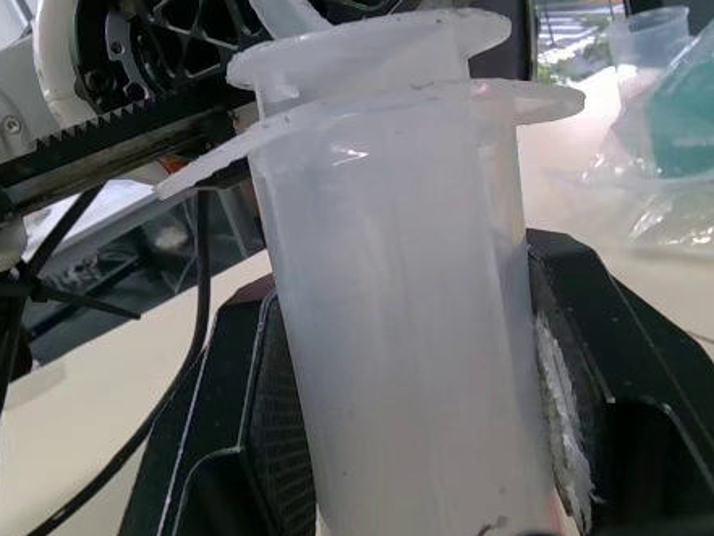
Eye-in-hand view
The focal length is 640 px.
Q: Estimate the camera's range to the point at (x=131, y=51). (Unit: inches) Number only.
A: 5.0
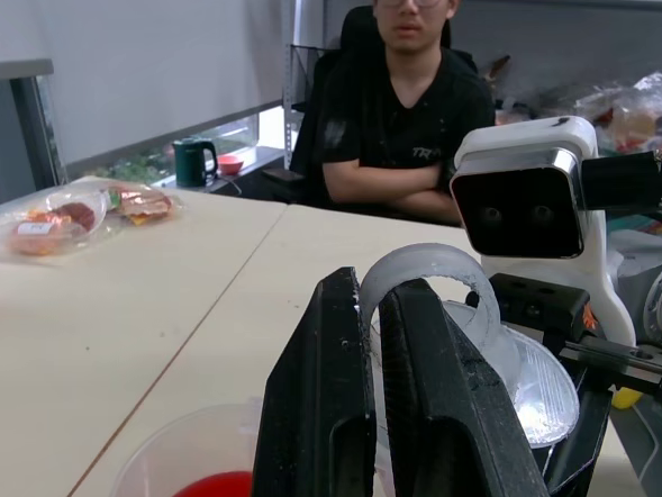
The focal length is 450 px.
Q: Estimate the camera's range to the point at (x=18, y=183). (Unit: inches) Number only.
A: 35.9
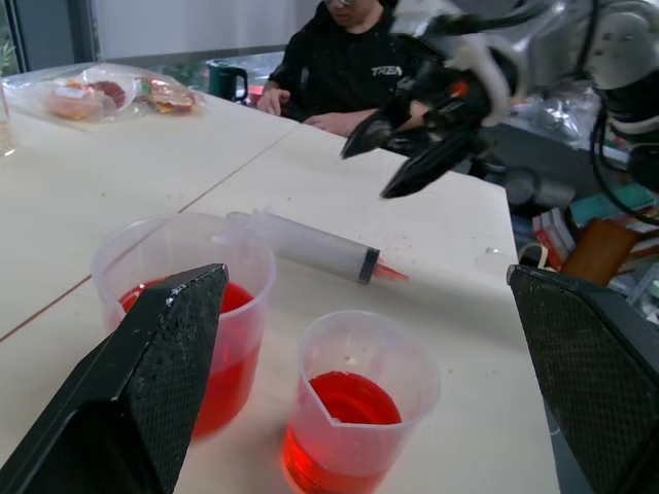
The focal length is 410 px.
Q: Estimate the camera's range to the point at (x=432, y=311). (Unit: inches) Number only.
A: 15.5
